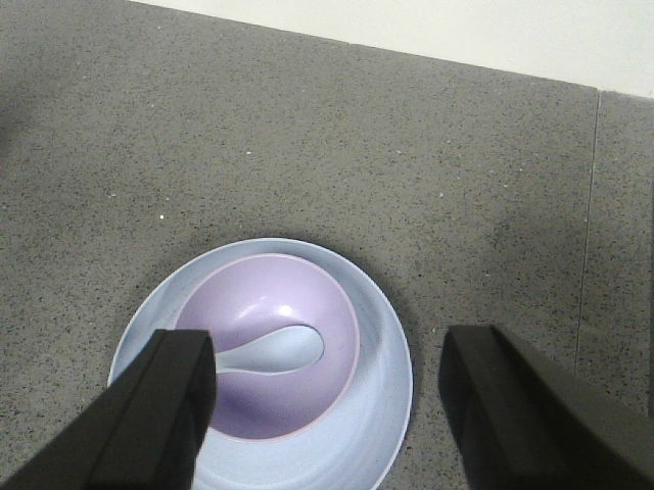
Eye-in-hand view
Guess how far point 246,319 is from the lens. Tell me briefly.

I'd say 40.7 cm.

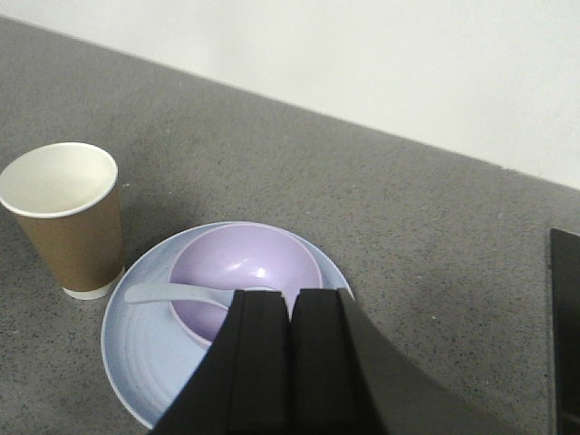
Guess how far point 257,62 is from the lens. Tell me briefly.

I'd say 69.1 cm.

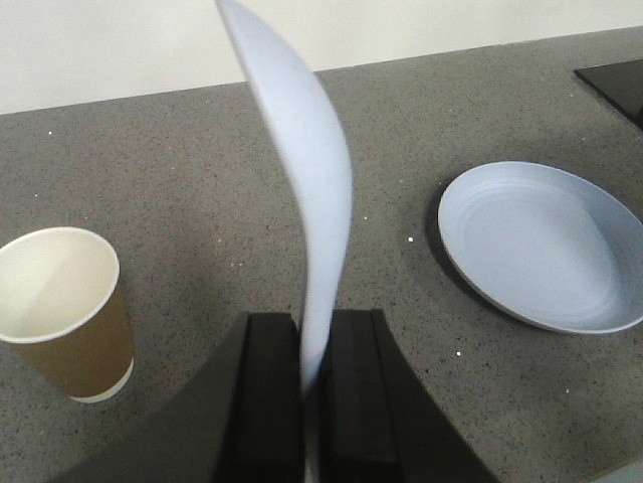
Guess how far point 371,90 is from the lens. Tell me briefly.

I'd say 72.7 cm.

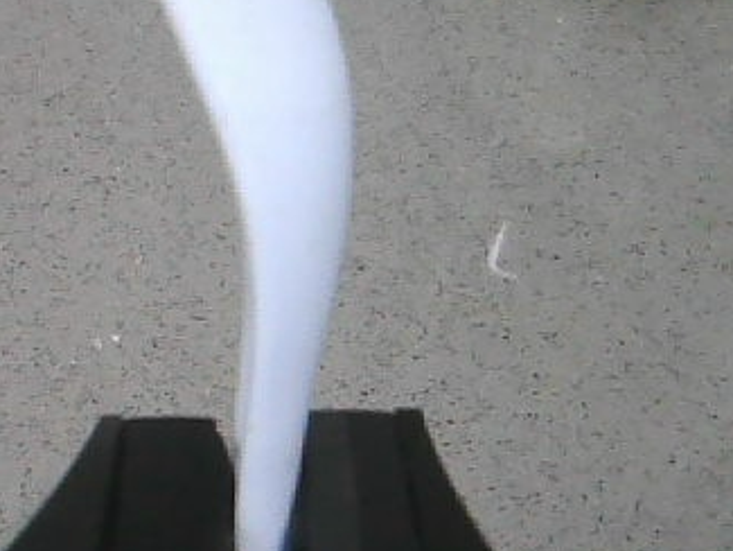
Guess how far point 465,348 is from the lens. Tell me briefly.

I'd say 51.8 cm.

